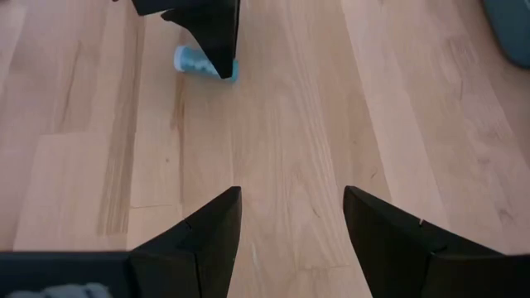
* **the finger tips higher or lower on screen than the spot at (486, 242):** higher
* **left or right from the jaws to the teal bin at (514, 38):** right
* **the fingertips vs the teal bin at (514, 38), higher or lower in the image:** lower
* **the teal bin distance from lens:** 28.0 cm
